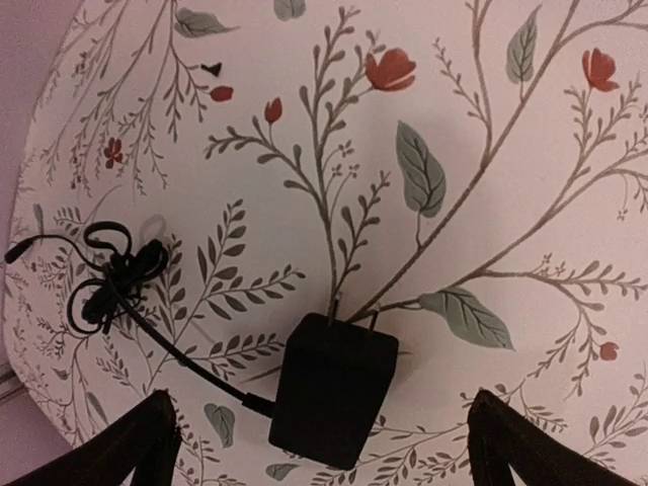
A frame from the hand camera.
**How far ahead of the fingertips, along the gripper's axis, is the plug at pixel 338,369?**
about 0.011 m

